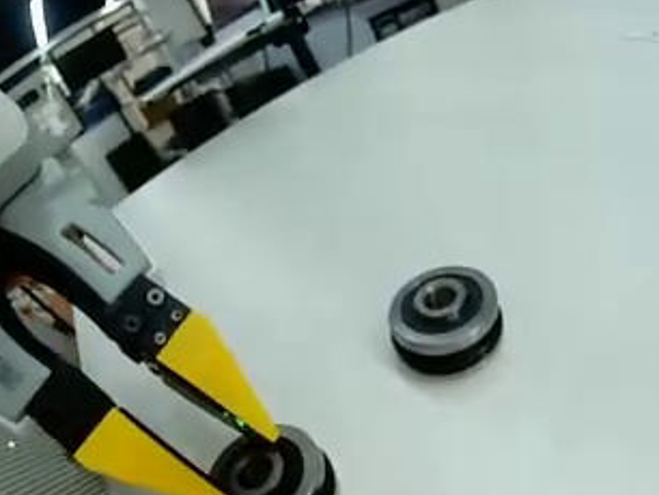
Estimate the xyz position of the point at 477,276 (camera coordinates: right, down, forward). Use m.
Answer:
(0.056, 0.010, 0.165)

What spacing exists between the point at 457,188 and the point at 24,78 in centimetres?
511.1

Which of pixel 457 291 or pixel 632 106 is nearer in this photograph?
pixel 457 291

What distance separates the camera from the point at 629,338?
0.135 metres

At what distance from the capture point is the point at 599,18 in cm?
45.2

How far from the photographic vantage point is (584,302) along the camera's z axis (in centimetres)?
15.7

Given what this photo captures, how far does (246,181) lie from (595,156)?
291mm

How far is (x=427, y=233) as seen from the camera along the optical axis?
23.4cm

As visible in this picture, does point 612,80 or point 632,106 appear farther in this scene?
point 612,80

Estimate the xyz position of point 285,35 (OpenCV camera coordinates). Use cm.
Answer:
(-7.0, -37.7, 74.4)

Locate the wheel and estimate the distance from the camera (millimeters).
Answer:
(265,472), 129 millimeters

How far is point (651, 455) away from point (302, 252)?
0.209m

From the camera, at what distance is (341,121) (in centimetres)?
44.0

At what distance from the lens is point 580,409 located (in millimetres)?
124

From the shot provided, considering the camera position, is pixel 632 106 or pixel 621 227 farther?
pixel 632 106

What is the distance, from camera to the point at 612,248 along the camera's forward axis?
17.2 centimetres

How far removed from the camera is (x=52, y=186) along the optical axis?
13.0 centimetres

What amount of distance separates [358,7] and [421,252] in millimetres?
1940
